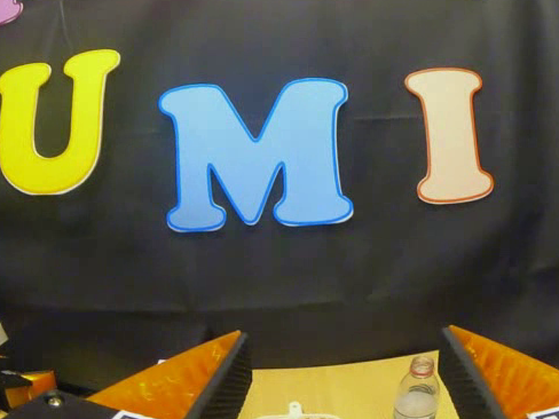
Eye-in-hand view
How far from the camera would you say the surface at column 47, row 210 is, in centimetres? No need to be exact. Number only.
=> 65
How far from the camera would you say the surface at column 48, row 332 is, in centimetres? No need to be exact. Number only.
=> 69
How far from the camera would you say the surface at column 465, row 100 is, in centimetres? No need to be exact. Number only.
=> 62
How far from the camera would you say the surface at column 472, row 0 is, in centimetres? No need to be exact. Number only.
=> 60
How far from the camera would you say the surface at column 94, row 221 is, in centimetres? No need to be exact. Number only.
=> 66
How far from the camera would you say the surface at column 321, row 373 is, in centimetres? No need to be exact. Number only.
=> 69
